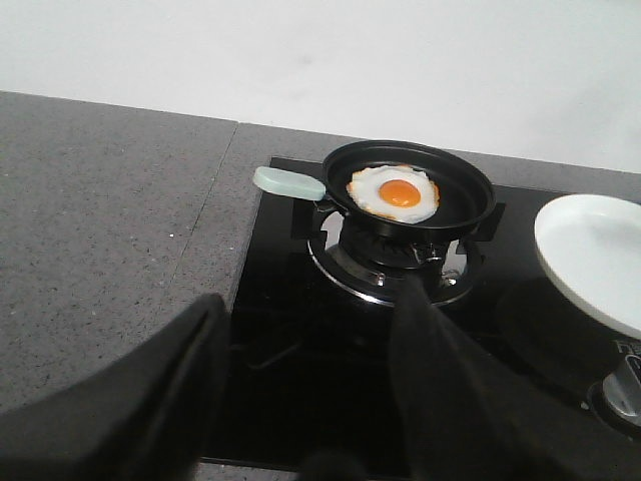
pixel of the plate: x=591, y=256
